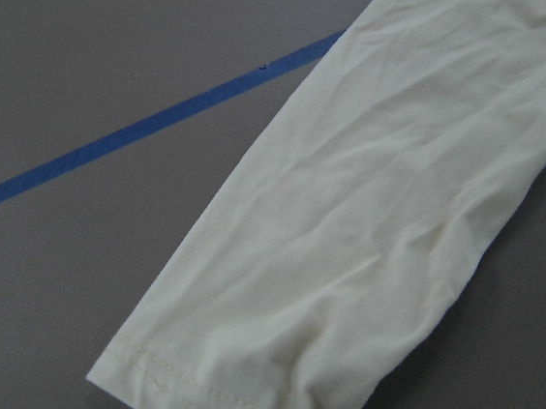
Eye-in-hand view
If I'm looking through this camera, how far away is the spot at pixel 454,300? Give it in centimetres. Roughly 17.4 cm.
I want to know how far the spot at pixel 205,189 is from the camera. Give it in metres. I'd estimate 0.204 m.
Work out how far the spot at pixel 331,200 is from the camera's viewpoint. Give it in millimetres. Depth: 194 mm.
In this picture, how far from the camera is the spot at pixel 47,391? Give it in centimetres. About 17.4 cm from the camera.
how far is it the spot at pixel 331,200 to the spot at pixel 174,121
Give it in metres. 0.087 m
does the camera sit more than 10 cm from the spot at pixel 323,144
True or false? true
